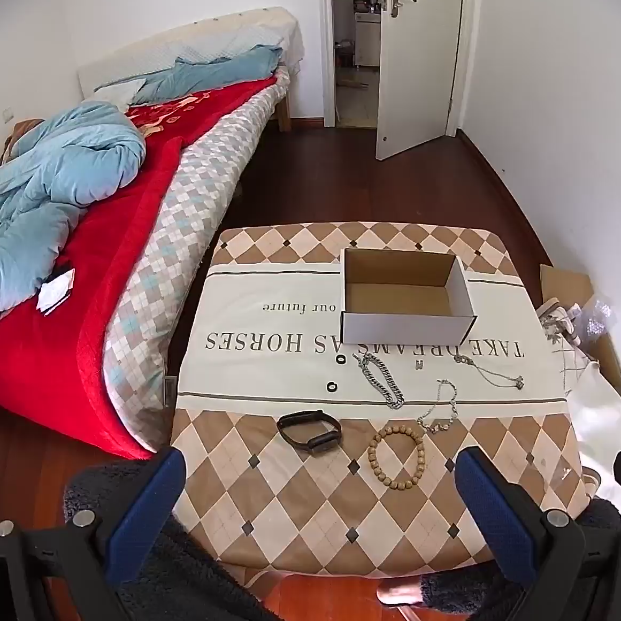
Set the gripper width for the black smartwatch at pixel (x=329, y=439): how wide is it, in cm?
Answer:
Around 7.4 centimeters, I'd say.
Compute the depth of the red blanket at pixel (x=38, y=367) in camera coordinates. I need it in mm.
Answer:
427 millimeters.
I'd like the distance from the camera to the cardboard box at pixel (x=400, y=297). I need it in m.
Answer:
Somewhere near 0.498 meters.
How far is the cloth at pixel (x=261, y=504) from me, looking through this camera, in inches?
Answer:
Approximately 13.8 inches.
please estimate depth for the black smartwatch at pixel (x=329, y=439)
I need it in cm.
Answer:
Estimated at 36.0 centimeters.
